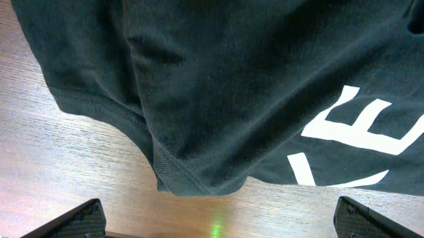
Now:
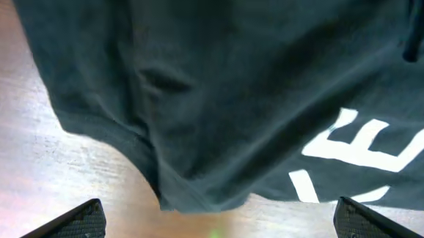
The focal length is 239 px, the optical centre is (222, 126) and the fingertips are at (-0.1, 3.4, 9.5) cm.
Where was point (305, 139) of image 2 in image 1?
[305, 118]
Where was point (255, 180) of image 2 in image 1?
[252, 162]
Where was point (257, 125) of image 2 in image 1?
[255, 102]
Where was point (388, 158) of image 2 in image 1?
[389, 141]
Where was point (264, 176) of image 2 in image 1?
[261, 157]
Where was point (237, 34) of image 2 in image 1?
[234, 0]
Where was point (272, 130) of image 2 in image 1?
[270, 108]
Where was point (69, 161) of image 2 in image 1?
[69, 145]
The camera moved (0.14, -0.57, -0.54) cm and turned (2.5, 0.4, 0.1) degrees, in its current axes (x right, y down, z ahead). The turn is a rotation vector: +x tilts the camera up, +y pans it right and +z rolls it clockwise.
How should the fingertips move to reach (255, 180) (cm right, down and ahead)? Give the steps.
In image 1: (252, 162)
Lens distortion: small
With the camera's turn undone = (252, 162) rotated by (-2.5, -0.4, -0.1) degrees = (251, 173)
Disparity in y = 173 - 180 = -7 px, too small to triangulate
Estimated depth ≈ 18.3 cm
Right of the camera = (x - centre x) · depth / focal length = (255 - 222) · 18.3 / 239 = 2.5 cm
Down from the camera = (y - centre y) · depth / focal length = (180 - 126) · 18.3 / 239 = 4.1 cm
From the fingertips = (right, down, depth) - fingertips = (2.5, 4.1, 18.3) - (-0.1, 3.4, 9.5) = (2.6, 0.7, 8.8) cm
Is that point where the fingertips would close? no
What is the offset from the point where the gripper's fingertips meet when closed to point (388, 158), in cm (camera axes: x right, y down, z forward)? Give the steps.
In image 1: (389, 141)
Lens distortion: small
With the camera's turn undone = (389, 141) rotated by (-2.5, -0.4, -0.1) degrees = (387, 151)
Disparity in y = 151 - 158 = -7 px, too small to triangulate
Estimated depth ≈ 17.4 cm
Right of the camera ≈ 12.3 cm
Down from the camera ≈ 2.4 cm
From the fingertips = (right, down, depth) - fingertips = (12.3, 2.4, 17.4) - (-0.1, 3.4, 9.5) = (12.4, -1.0, 7.9) cm
Is that point where the fingertips would close? no
